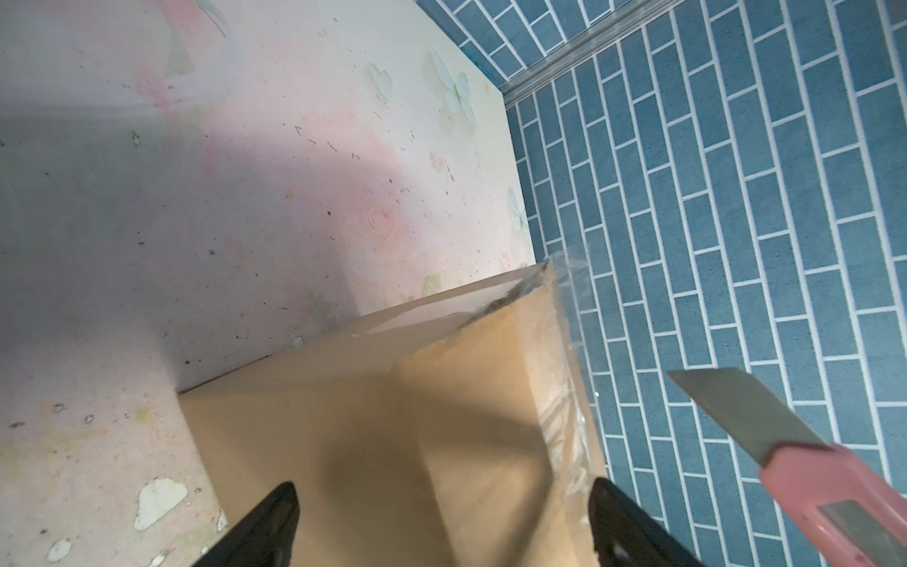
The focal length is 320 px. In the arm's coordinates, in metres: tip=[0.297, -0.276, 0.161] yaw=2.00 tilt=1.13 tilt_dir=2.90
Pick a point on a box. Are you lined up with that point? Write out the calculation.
Box: at (464, 473)
Where the gripper would land if lowered vertically: (438, 495)
Offset right in the image ≈ -0.007 m (measured in the arm's xy plane; from this camera angle, the point appears right of the landing spot)
Offset up in the image ≈ 0.008 m
Image right, in the arm's axes = (cos(yaw), sin(yaw)) = (cos(2.00), sin(2.00)) = (-0.416, 0.909)
Image up, in the arm's axes = (-sin(yaw), cos(yaw)) = (-0.909, -0.416)
Move = offset right × image right + offset up × image up = -0.007 × (-0.416, 0.909) + 0.008 × (-0.909, -0.416) = (-0.004, -0.010) m
Goal = tip + move = (0.297, -0.276) + (-0.004, -0.010) = (0.293, -0.286) m
Distance to move = √((-0.004)² + (-0.010)²) = 0.011 m
Lined up (within 0.02 m)? 0.011 < 0.02, so yes
